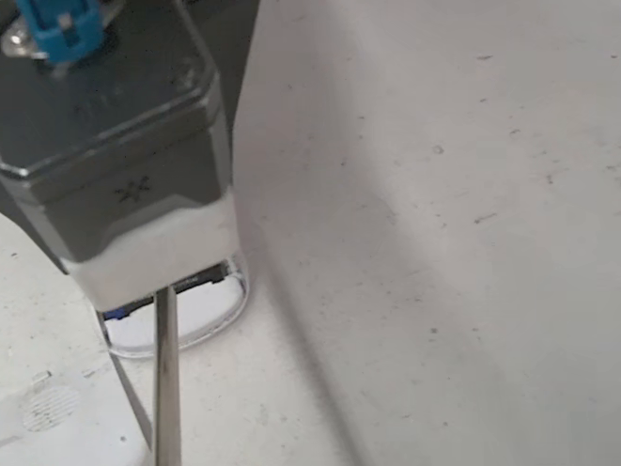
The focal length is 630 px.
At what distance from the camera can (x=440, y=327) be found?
0.228 meters

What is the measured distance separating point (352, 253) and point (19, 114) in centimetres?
16.8

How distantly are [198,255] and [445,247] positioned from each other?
0.483 feet

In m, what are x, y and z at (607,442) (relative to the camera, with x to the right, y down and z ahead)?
(0.085, 0.060, 0.220)

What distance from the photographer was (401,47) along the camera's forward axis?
0.914 feet

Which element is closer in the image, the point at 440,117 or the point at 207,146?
the point at 207,146

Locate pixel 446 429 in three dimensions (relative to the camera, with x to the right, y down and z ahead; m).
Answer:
(0.039, 0.058, 0.213)

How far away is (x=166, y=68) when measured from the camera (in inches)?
3.08

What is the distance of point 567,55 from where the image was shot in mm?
288

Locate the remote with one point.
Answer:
(199, 314)

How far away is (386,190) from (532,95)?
71 mm

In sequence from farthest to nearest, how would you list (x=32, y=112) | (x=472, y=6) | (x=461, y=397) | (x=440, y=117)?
(x=472, y=6), (x=440, y=117), (x=461, y=397), (x=32, y=112)

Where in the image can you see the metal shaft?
(163, 441)

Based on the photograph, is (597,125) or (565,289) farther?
(597,125)

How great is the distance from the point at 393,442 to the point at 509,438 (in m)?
0.035

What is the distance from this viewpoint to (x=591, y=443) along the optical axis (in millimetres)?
219

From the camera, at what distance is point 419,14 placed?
0.288m

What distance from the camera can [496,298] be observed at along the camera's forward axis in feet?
0.773

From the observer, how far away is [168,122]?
7.7cm
